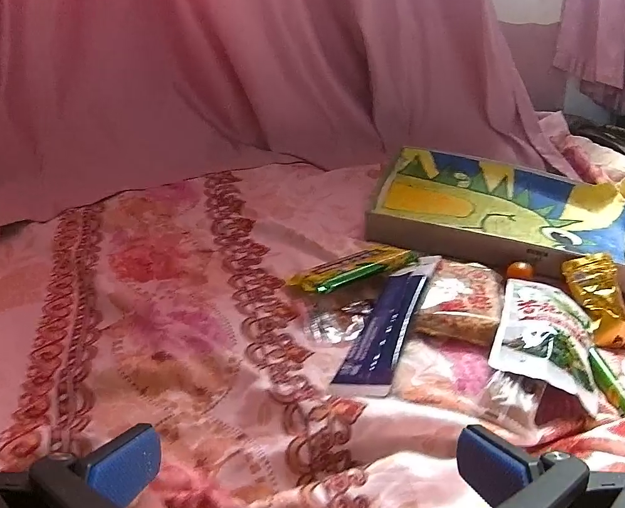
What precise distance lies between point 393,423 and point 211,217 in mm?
344

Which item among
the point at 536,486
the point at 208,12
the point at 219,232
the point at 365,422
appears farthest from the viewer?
the point at 208,12

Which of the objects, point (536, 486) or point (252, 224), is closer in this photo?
point (536, 486)

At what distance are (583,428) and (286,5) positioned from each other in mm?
697

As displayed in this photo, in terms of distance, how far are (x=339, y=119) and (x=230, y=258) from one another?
43.1 centimetres

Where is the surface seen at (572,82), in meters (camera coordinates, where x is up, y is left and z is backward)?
(0.440, -0.627, -0.959)

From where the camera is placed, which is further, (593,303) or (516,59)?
(516,59)

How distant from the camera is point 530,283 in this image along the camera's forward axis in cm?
40.6

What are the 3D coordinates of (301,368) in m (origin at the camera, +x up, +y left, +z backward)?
(-0.083, 0.008, -0.330)

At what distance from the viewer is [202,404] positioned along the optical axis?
292 millimetres

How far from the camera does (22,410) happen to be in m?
0.26

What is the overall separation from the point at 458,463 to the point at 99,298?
34.2 centimetres

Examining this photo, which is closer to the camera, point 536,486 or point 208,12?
point 536,486

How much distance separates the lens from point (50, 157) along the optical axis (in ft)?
1.96

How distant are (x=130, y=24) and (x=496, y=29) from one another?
605 mm

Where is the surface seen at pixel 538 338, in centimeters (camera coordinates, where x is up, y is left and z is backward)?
(-6.0, -17.1, -31.9)

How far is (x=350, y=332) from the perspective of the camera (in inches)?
14.62

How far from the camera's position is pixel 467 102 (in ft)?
2.65

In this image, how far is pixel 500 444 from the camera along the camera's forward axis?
10.9cm

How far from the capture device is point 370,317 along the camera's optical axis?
366 millimetres

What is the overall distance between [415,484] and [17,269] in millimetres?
425

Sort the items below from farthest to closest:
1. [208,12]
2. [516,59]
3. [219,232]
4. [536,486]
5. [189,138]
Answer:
[516,59] > [189,138] > [208,12] > [219,232] > [536,486]

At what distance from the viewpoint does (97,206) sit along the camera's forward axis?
536 millimetres
